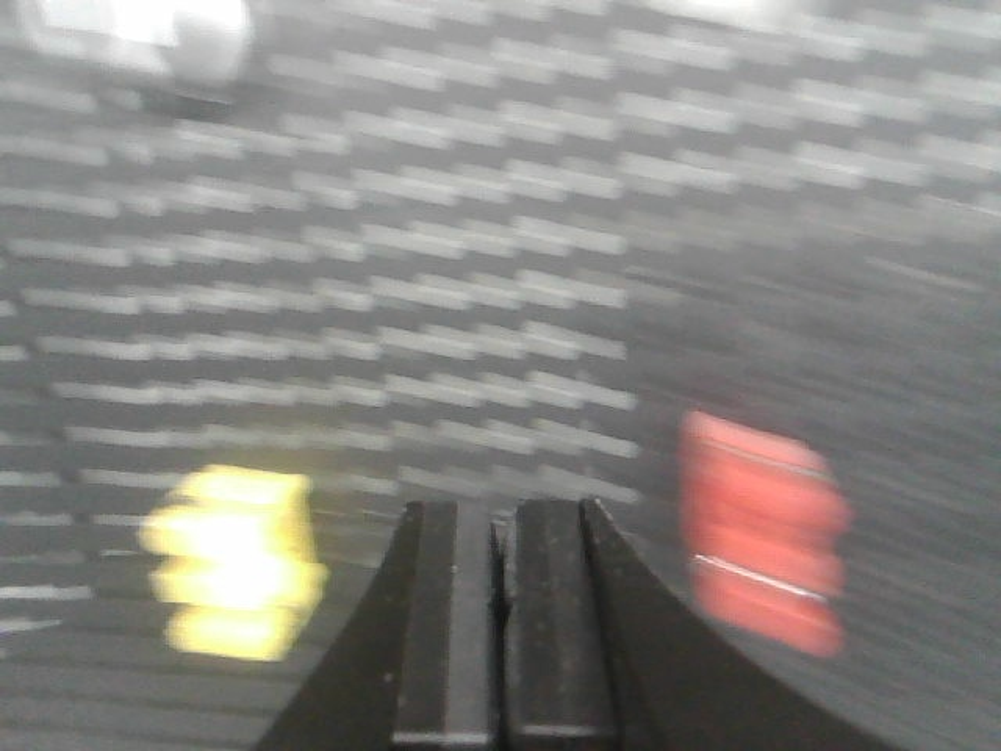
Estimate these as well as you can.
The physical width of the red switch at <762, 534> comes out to 4.7 cm.
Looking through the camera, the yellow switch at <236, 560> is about 23.8 cm away.
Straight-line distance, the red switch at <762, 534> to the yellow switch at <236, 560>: 15.8 cm.
